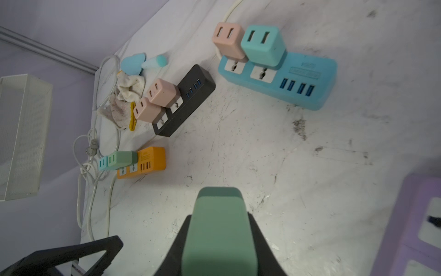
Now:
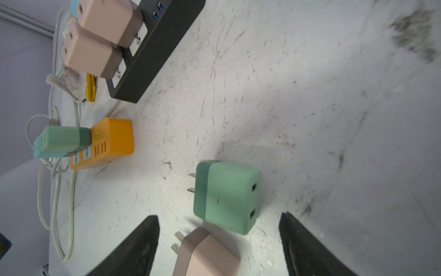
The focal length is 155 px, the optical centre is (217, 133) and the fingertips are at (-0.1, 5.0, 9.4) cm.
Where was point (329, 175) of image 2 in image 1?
[270, 185]
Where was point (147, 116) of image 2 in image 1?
[176, 146]
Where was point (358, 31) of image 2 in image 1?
[282, 122]
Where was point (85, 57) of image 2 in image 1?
[147, 115]
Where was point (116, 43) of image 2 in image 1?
[164, 106]
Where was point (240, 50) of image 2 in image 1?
[233, 118]
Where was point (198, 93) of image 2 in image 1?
[210, 137]
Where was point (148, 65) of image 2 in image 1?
[181, 118]
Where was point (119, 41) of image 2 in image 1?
[166, 106]
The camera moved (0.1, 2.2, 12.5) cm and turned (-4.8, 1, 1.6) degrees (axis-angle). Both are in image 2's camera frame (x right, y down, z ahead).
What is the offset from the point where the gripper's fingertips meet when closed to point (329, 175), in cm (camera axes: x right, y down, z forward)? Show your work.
Match in image 1: (270, 185)
Lens distortion: small
With the camera's turn undone = (270, 185) rotated by (4.8, -1, -1.6) degrees = (267, 169)
Parallax in x = 267 - 329 = -62 px
Pixels from centre = 267 - 217 = 50 px
Depth = (focal length * move right - pixels from centre * move ahead) / parallax = (155 * 0.1 - 50 * 12.5) / (-62) = (15.5 - 625) / (-62) = -609.5 / (-62) = 9.8 cm
Right of the camera ~ 7.1 cm
Down from the camera ~ 2.5 cm
From the fingertips = (right, down, depth) - fingertips = (7.1, 2.5, 9.8) - (-0.1, 5.0, 9.4) = (7.2, -2.5, 0.4) cm
If I closed now, would that point be between the fingertips? no
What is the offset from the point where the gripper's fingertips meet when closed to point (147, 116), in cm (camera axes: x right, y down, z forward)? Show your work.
Match in image 1: (176, 146)
Lens distortion: small
With the camera's turn undone = (176, 146) rotated by (4.8, -1, -1.6) degrees = (173, 134)
Parallax in x = 173 - 147 = 26 px
Pixels from centre = 173 - 217 = -44 px
Depth = (focal length * move right - pixels from centre * move ahead) / parallax = (155 * 0.1 - (-44) * 12.5) / 26 = (15.5 - (-550)) / 26 = 565.5 / 26 = 21.8 cm
Right of the camera = (x - centre x) * depth / focal length = (147 - 217) * 21.8 / 155 = -9.8 cm
Down from the camera = (y - centre y) * depth / focal length = (116 - 133) * 21.8 / 155 = -2.4 cm
From the fingertips = (right, down, depth) - fingertips = (-9.8, -2.4, 21.8) - (-0.1, 5.0, 9.4) = (-9.7, -7.4, 12.4) cm
If I closed now, would that point be between the fingertips? no
